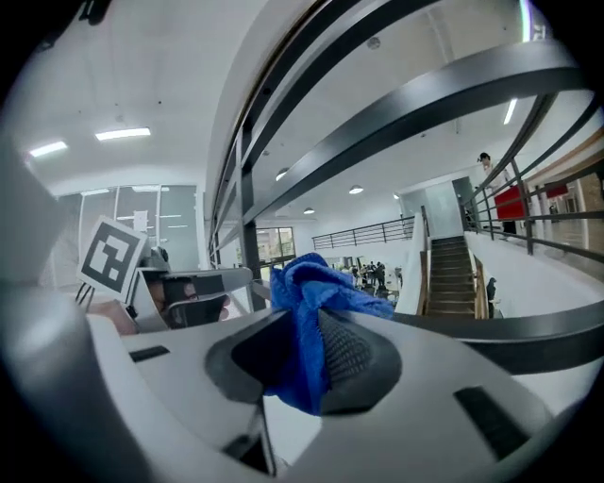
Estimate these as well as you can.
Prompt: Is the surface at <427, 227> less than 2 m out from the lens?
Response: Nope

Prompt: Is the surface at <414, 254> less than 6 m out from the lens?
Response: Yep

Prompt: Is the surface at <261, 158> less than 7 m out from the lens?
Response: Yep

Prompt: Is the surface at <423, 253> less than 7 m out from the lens?
Response: Yep

Prompt: Is the surface at <402, 236> less than 7.1 m out from the lens?
Response: Yep

Prompt: Compare the depth of the surface at <175, 251> and the surface at <414, 235>; which is closer to the camera?
Response: It's the surface at <175, 251>.

Prompt: Please determine how far apart the surface at <427, 227> and the surface at <423, 253> are.
Response: approx 1.97 m

